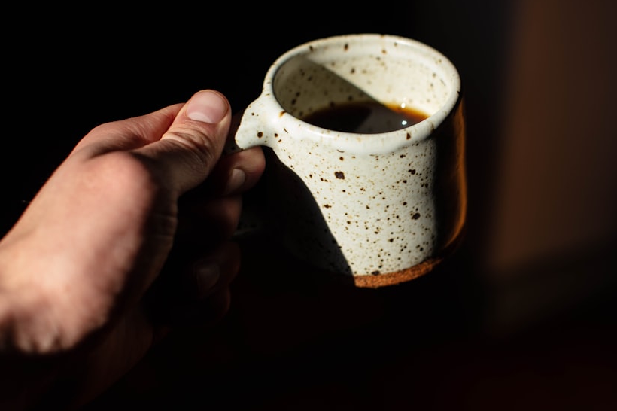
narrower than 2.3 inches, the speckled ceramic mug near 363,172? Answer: No
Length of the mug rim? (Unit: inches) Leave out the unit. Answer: 3.1
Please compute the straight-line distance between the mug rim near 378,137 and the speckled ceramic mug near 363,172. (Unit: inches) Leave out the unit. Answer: 0.6
